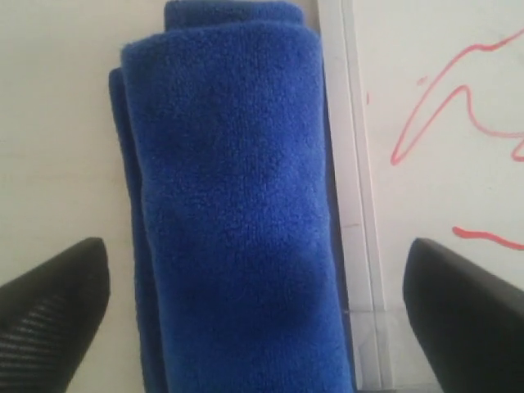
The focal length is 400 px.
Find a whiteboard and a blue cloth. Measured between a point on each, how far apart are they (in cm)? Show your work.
Whiteboard: pixel (424, 75), depth ≈ 16.5 cm
Blue cloth: pixel (223, 137), depth ≈ 13.3 cm
Offset in the image plane ≈ 8.4 cm
Depth offset = 16.5 − 13.3 = 3.2 cm
Straight-line distance = √(offset in the image plane² + depth offset²) = √(8.4² + 3.2²) = 9.0 cm
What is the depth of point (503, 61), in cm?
16.4
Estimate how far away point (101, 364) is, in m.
0.17
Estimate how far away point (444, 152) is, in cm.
16.4
